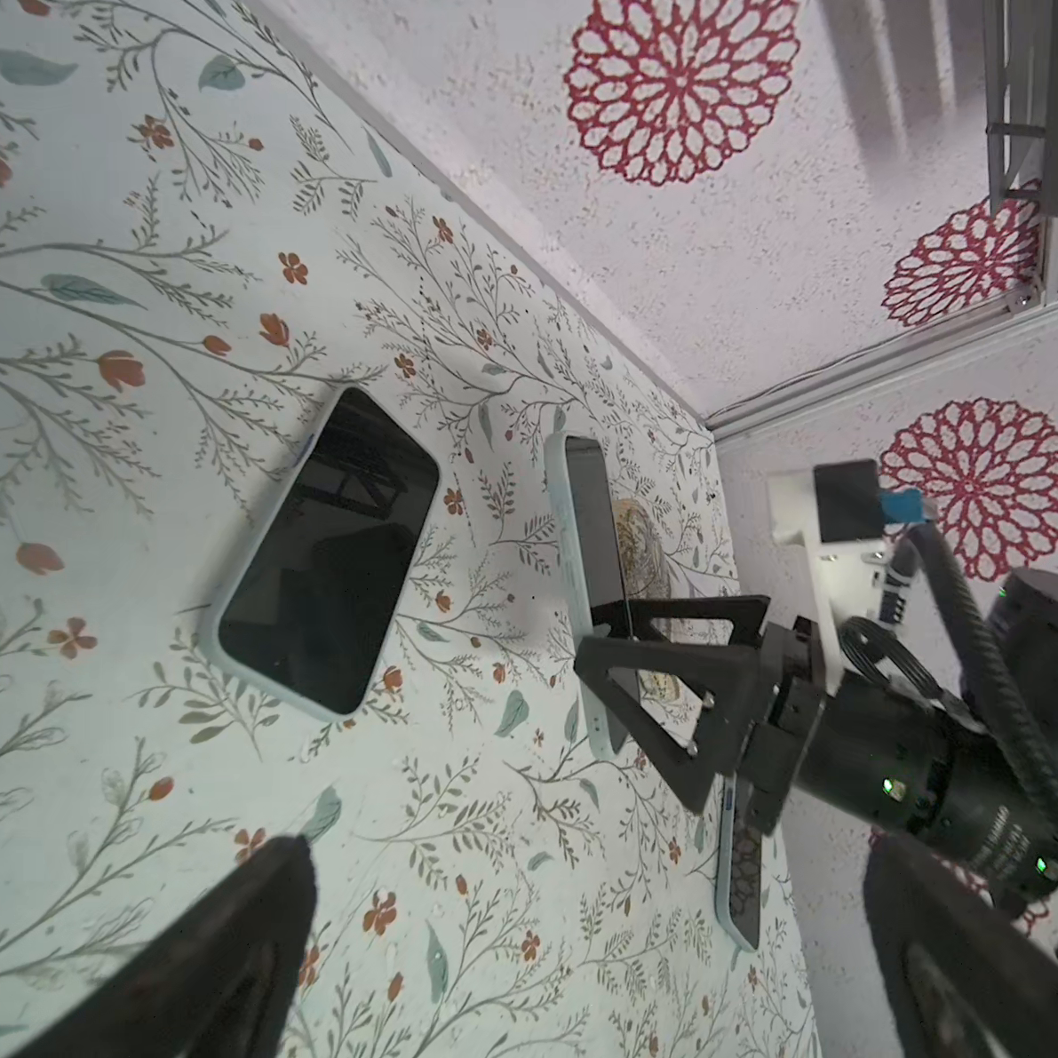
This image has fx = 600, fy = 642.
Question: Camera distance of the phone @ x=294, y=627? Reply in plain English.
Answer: Estimated at 24.1 centimeters.

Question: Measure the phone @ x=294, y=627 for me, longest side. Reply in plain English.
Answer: About 13.8 centimeters, I think.

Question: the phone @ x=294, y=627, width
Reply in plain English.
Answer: It measures about 6.7 centimeters.

